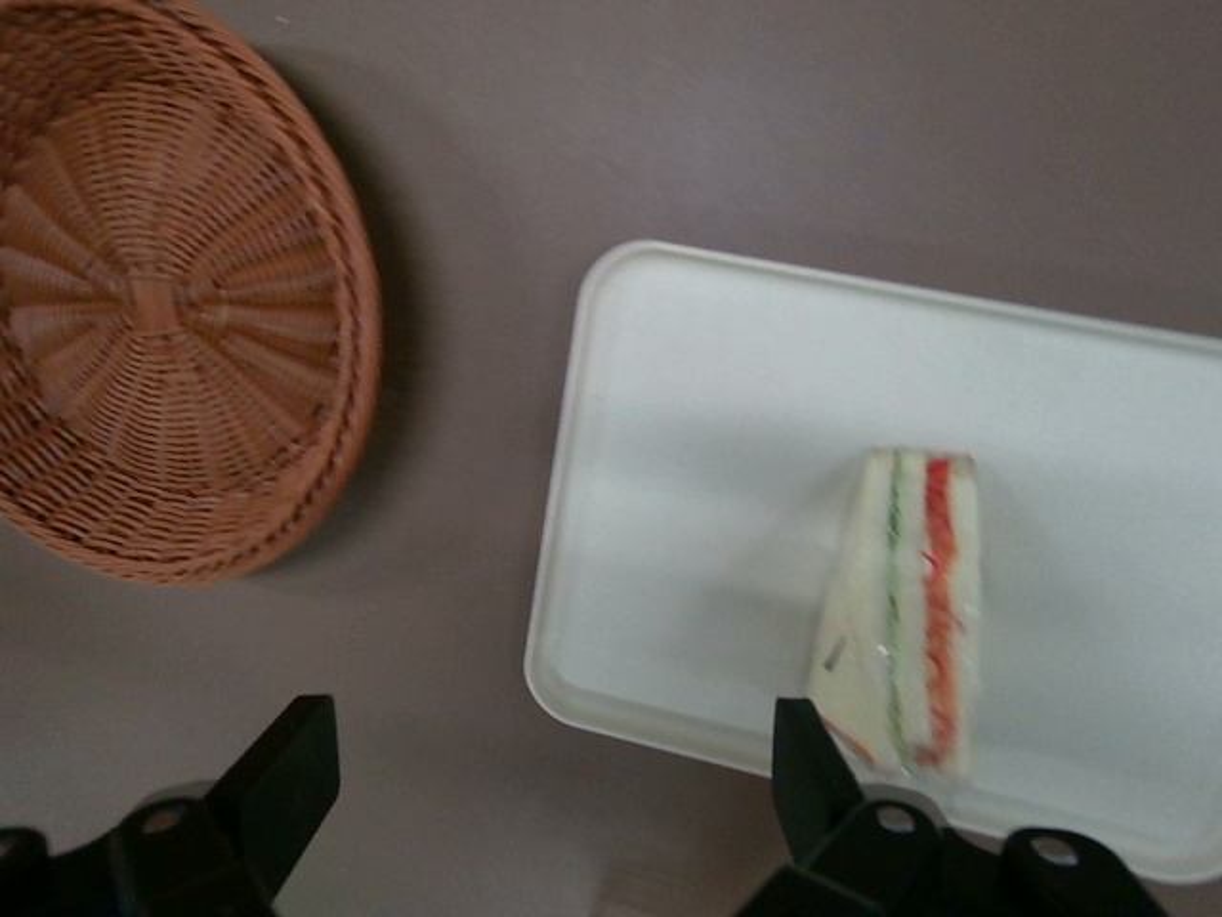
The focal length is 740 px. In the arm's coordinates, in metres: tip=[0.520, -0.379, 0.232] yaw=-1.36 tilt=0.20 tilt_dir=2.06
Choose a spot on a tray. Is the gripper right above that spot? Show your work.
Tray: at (688, 423)
Going straight down, the gripper lands at: (675, 473)
Offset right in the picture ≈ 0.007 m
Offset up in the picture ≈ 0.026 m
Picture right, in the arm's axes = (cos(yaw), sin(yaw)) = (cos(-1.36), sin(-1.36)) = (0.209, -0.978)
Picture up, in the arm's axes = (-sin(yaw), cos(yaw)) = (0.978, 0.209)
Move = offset right × picture right + offset up × picture up = 0.007 × (0.209, -0.978) + 0.026 × (0.978, 0.209) = (0.027, -0.001) m
Target = tip + move = (0.520, -0.379) + (0.027, -0.001) = (0.547, -0.380) m
Length of the move = √(0.027² + (-0.001)²) = 0.027 m
Lined up (within 0.02 m)? 0.027 ≥ 0.02, so no
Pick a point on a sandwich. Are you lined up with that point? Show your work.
Sandwich: at (902, 608)
Going straight down, the gripper lands at: (675, 473)
Offset right in the picture ≈ 0.115 m
Offset up in the picture ≈ -0.064 m
Picture right, in the arm's axes = (cos(yaw), sin(yaw)) = (cos(-1.36), sin(-1.36)) = (0.209, -0.978)
Picture up, in the arm's axes = (-sin(yaw), cos(yaw)) = (0.978, 0.209)
Move = offset right × picture right + offset up × picture up = 0.115 × (0.209, -0.978) + (-0.064) × (0.978, 0.209) = (-0.039, -0.126) m
Target = tip + move = (0.520, -0.379) + (-0.039, -0.126) = (0.481, -0.505) m
Length of the move = √((-0.039)² + (-0.126)²) = 0.132 m
Lined up (within 0.02 m)? 0.132 ≥ 0.02, so no
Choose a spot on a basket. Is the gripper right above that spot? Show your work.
Basket: at (165, 308)
Going straight down, the gripper lands at: (675, 473)
Offset right in the picture ≈ -0.278 m
Offset up in the picture ≈ 0.086 m
Picture right, in the arm's axes = (cos(yaw), sin(yaw)) = (cos(-1.36), sin(-1.36)) = (0.209, -0.978)
Picture up, in the arm's axes = (-sin(yaw), cos(yaw)) = (0.978, 0.209)
Move = offset right × picture right + offset up × picture up = -0.278 × (0.209, -0.978) + 0.086 × (0.978, 0.209) = (0.026, 0.290) m
Target = tip + move = (0.520, -0.379) + (0.026, 0.290) = (0.546, -0.089) m
Length of the move = √(0.026² + 0.290²) = 0.291 m
Lined up (within 0.02 m)? 0.291 ≥ 0.02, so no
